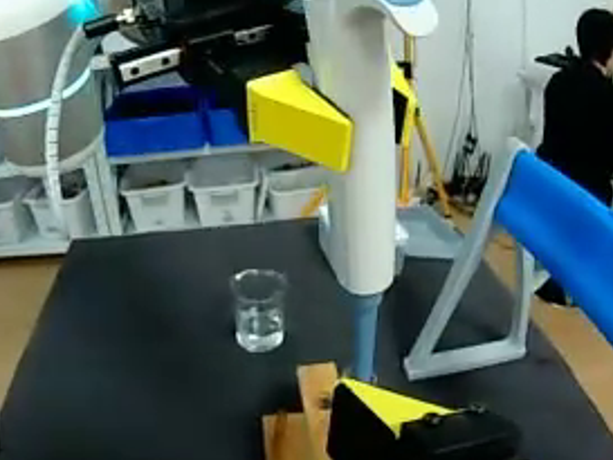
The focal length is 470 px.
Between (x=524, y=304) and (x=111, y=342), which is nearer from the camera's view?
(x=524, y=304)

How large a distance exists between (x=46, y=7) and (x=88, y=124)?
0.363ft

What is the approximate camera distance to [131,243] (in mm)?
783

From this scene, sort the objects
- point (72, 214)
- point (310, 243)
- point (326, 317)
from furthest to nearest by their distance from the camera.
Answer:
point (72, 214) > point (310, 243) > point (326, 317)

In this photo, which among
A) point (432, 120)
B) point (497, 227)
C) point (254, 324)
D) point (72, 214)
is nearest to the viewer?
point (497, 227)

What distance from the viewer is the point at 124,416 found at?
45.9cm

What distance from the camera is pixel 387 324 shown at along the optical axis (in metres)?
0.61

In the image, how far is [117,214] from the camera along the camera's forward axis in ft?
6.53

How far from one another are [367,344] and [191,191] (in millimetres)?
1844

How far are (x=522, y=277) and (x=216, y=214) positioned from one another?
67.63 inches

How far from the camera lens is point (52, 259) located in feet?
6.84

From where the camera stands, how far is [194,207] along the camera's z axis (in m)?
2.15

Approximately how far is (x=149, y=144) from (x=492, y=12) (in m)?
2.07

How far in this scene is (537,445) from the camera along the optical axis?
42.8 cm

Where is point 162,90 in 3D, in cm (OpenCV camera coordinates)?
(-69.2, -69.8, 220.5)

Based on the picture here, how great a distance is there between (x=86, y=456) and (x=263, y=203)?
178.2cm

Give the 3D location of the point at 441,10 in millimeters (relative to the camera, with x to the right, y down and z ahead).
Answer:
(808, -1160, 2340)

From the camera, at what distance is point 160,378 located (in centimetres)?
51.5

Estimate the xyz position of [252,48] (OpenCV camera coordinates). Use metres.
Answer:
(-0.022, -0.085, 0.212)

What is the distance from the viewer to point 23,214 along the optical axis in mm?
1969

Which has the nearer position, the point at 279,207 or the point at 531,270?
the point at 531,270

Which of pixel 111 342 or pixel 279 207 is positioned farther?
pixel 279 207

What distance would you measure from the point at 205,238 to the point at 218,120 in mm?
1117
